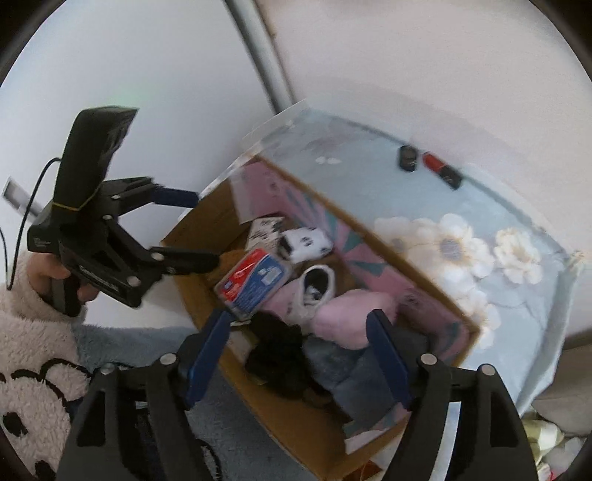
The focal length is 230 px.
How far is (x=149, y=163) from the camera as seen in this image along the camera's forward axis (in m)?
0.365

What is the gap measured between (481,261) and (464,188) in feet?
0.416

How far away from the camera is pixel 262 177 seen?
28.6 cm

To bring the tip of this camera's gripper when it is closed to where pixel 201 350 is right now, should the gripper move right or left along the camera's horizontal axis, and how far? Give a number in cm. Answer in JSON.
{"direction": "left", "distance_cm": 3.7}

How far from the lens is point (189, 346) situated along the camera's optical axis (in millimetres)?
78

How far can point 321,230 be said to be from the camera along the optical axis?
0.833 feet

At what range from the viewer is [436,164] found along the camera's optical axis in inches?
11.72

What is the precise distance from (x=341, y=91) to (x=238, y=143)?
256 millimetres

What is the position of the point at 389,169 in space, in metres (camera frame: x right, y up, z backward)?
(0.154, 0.131, -0.329)

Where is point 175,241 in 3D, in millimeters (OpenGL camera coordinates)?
(-155, 12, -271)

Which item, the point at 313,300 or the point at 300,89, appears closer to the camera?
the point at 313,300

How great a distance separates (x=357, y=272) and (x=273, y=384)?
0.472 feet

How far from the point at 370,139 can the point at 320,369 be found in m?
0.379

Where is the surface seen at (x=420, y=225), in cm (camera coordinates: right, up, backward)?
(17.3, 3.4, -27.6)

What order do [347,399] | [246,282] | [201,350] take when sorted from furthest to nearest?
1. [246,282]
2. [347,399]
3. [201,350]

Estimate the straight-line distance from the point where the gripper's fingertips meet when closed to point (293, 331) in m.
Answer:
0.090

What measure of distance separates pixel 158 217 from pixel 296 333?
1.303 ft

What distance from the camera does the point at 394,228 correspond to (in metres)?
0.284

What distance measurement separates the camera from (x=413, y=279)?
16.1 cm

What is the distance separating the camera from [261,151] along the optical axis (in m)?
0.425

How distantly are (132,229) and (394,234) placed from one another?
1.613ft

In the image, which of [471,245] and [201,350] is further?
[471,245]

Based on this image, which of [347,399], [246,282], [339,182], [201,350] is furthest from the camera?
[339,182]

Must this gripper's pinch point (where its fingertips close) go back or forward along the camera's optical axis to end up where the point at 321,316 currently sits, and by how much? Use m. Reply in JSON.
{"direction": "forward", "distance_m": 0.072}

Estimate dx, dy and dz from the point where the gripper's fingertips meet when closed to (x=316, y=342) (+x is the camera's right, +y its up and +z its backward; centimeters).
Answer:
(2.0, -5.1, -7.4)

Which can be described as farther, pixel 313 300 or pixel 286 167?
pixel 286 167

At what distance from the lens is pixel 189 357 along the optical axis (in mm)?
72
